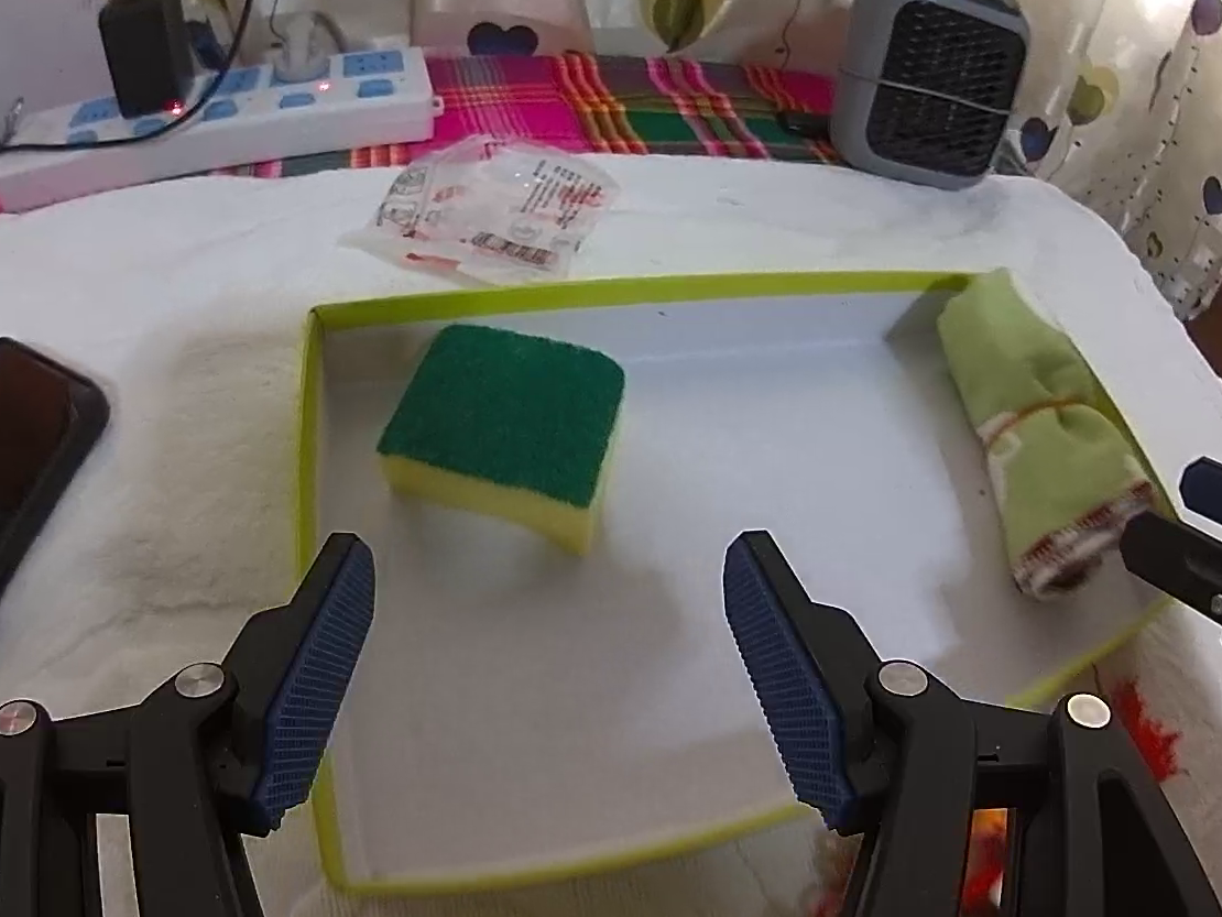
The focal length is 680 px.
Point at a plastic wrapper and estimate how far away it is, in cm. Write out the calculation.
Pixel: (482, 208)
Edge pixels: (390, 187), (589, 231)
Apparent span = √((589 − 390)² + (231 − 187)²) = 204 px
Real span ≈ 8.1 cm
Distance = focal length × real span / apparent span = 680 × 8.1 / 204 = 27.0 cm
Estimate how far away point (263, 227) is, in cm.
25.9
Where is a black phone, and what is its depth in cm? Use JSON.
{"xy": [11, 433], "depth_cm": 16.5}
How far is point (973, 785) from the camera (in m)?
0.05
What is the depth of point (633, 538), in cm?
18.1
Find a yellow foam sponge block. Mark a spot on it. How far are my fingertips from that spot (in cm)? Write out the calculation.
Where the fingertips would meet: at (544, 546), depth ≈ 13.1 cm
Yellow foam sponge block: at (501, 422), depth ≈ 16.8 cm
Forward = object depth − fingertip depth = 16.8 − 13.1 = 3.7 cm
Right of the fingertips ≈ -1.1 cm
Down from the fingertips ≈ -2.2 cm
Total distance = √(forward² + right² + down²) = √(3.7² + (-1.1)² + (-2.2)²) = 4.4 cm
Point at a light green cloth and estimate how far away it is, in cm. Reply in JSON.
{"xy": [1064, 467], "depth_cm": 16.0}
